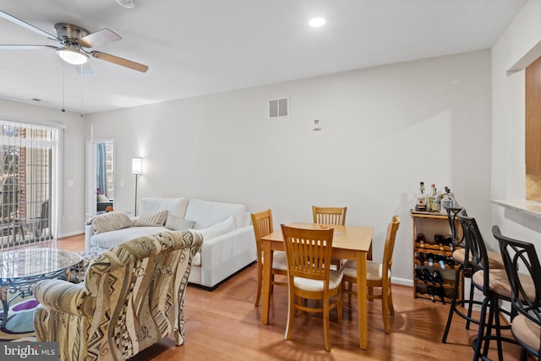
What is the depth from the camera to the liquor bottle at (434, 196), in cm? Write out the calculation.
Edge pixels: (433, 183), (434, 211)
Actual span across the line of sight ≈ 31.7 cm
Span in the image = √((434 − 433)² + (211 − 183)²) = 28 px
Focal length ≈ 270 px
Depth = focal length × actual span / span in the image = 270 × 31.7 / 28 = 305.7 cm
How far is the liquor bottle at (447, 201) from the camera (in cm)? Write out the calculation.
Edge pixels: (445, 186), (445, 213)
Actual span across the line of sight ≈ 29.3 cm
Span in the image = 213 − 186 = 27 px
Depth = focal length × actual span / span in the image = 270 × 29.3 / 27 = 293.0 cm
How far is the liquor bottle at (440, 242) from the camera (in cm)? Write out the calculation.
Edge pixels: (439, 233), (441, 249)
Actual span across the line of sight ≈ 17.8 cm
Span in the image = √((441 − 439)² + (249 − 233)²) = 16 px
Depth = focal length × actual span / span in the image = 270 × 17.8 / 16 = 300.4 cm
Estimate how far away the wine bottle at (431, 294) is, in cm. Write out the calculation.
Edge pixels: (430, 285), (432, 302)
Actual span across the line of sight ≈ 18.4 cm
Span in the image = √((432 − 430)² + (302 − 285)²) = 17 px
Depth = focal length × actual span / span in the image = 270 × 18.4 / 17 = 292.2 cm
